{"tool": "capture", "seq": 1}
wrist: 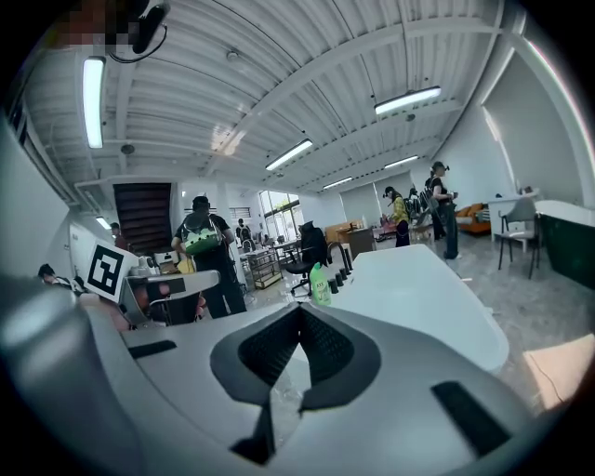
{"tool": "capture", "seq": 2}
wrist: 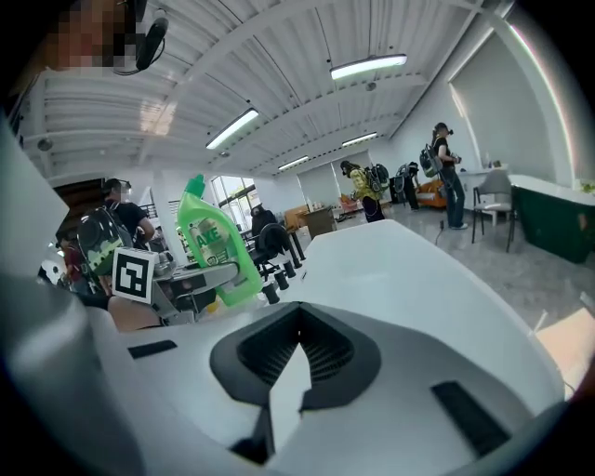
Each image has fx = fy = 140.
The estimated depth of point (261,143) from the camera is 3.29 meters.
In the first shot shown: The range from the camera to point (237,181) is 3.45 meters.
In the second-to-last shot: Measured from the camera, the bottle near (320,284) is 0.66 meters away.
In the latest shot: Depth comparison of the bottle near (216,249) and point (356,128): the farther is point (356,128).
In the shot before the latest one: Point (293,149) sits 2.40 meters from the camera.
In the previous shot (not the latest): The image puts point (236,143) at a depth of 2.01 meters.
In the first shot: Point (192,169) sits 2.46 meters from the camera.
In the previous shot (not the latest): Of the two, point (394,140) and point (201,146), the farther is point (394,140).
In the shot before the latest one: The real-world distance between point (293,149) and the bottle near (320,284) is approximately 2.55 meters.
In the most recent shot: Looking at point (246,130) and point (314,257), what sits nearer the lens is point (314,257).
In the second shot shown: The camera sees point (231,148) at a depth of 2.88 meters.
